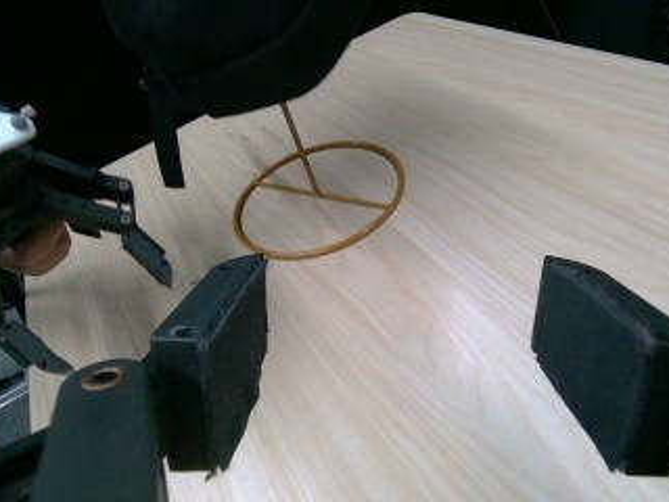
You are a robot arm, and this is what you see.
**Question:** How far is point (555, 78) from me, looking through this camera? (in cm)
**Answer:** 43.9

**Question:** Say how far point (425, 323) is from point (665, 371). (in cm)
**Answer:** 22.5

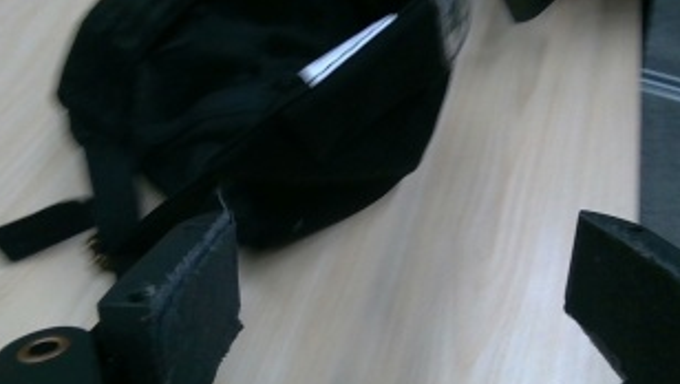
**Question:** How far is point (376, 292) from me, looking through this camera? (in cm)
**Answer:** 21.0

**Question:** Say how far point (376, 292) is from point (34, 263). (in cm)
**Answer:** 15.2

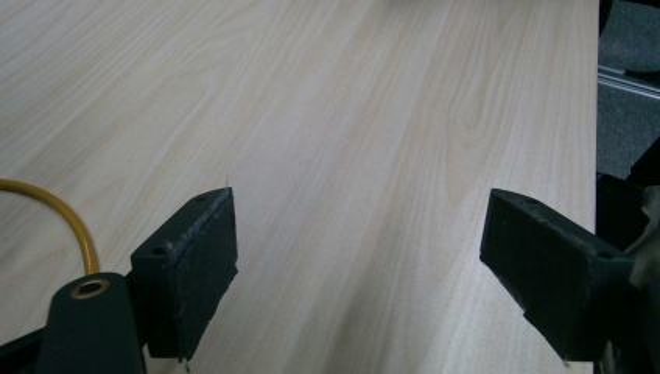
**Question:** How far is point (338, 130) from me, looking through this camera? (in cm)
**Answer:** 19.8

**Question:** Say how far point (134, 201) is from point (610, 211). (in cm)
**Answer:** 39.7

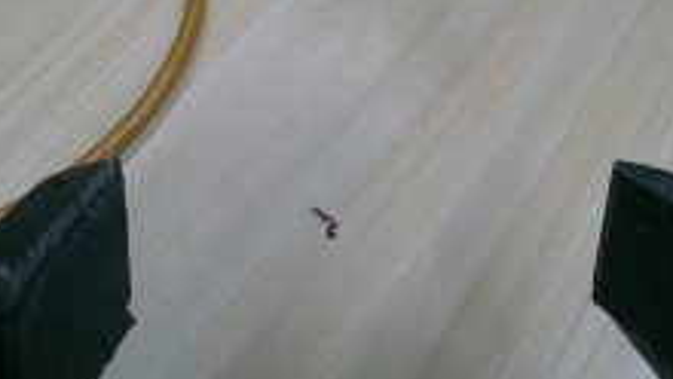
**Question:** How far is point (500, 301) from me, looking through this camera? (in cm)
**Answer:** 14.3

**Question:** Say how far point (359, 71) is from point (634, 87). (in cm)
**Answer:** 7.1

